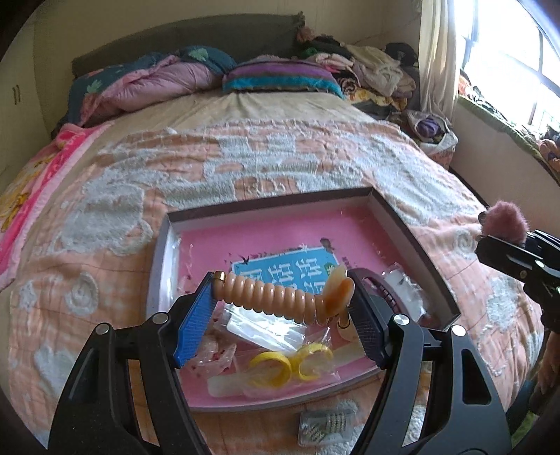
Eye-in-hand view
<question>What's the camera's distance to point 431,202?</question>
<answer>Around 13.6 in.</answer>
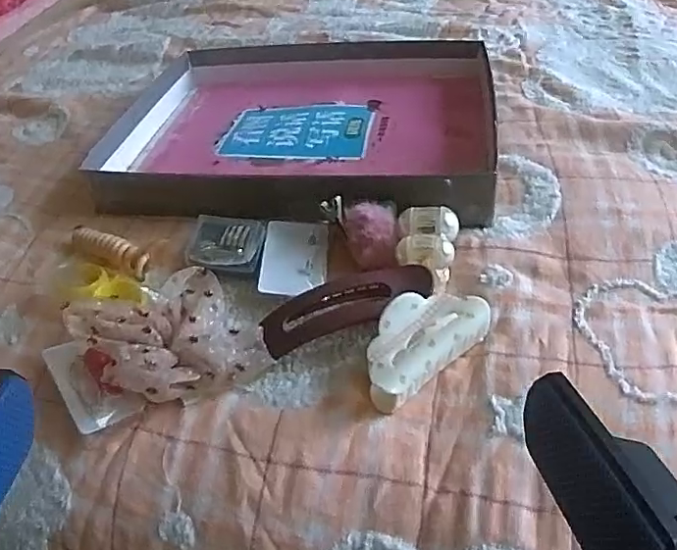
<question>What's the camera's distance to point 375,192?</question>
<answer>Around 14.9 in.</answer>
